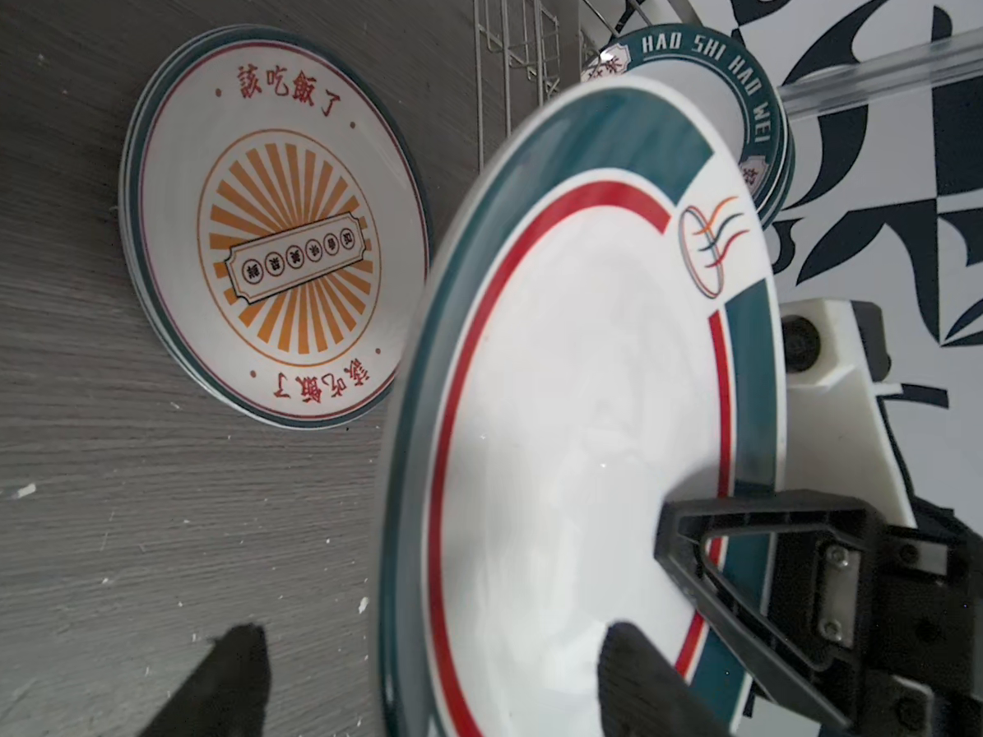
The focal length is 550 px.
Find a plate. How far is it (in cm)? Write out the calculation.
Location: (272, 219)
Edge pixels: (213, 395), (326, 52)
Apparent size = sqrt((326 - 213)^2 + (395 - 52)^2) = 361 px
Actual size: about 17.7 cm
Depth = focal length * actual size / apparent size = 550 * 17.7 / 361 = 27.0 cm
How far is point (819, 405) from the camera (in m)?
0.21
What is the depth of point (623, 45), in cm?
47.6
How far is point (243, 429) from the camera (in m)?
0.28
